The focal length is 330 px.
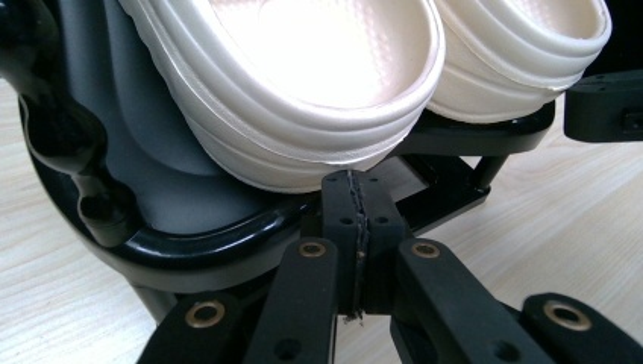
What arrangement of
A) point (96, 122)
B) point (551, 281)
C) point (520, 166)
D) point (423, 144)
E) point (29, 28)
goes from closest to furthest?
point (29, 28) < point (96, 122) < point (423, 144) < point (551, 281) < point (520, 166)

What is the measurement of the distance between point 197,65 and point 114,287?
184 mm

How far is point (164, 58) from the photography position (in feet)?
0.35

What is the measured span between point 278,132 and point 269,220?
3.7cm

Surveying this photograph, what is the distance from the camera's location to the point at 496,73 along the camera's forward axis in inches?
5.23

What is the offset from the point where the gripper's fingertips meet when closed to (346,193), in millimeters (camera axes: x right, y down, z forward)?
(-3, -4, -21)

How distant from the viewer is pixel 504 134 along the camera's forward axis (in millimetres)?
176

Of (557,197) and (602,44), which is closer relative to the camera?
(602,44)

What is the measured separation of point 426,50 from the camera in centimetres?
11.2

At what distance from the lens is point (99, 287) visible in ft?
0.67

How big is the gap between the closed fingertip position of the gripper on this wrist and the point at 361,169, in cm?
1.5

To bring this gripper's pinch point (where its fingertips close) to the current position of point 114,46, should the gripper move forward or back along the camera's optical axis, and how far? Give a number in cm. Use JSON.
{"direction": "forward", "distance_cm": 2.5}

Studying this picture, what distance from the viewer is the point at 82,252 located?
0.22 metres

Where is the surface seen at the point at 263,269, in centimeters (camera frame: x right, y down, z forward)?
(-1.9, 2.9, 10.9)

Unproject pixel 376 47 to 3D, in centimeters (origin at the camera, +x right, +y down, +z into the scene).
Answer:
(2.3, -5.6, 13.6)

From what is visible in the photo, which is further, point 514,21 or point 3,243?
point 3,243

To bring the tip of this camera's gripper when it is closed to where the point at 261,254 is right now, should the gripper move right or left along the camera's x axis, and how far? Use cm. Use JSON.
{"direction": "left", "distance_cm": 3.1}

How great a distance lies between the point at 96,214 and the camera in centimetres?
9.9

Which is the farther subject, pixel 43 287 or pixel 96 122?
pixel 43 287

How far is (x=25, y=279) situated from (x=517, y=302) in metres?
0.32

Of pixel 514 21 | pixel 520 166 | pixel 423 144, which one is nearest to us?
pixel 514 21

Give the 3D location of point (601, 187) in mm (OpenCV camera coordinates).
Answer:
(269, 5, 314)

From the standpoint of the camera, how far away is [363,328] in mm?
203

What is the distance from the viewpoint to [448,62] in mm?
130

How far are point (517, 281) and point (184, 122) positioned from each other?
0.24 metres

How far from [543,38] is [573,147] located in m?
0.30

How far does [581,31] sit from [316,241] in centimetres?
15.3
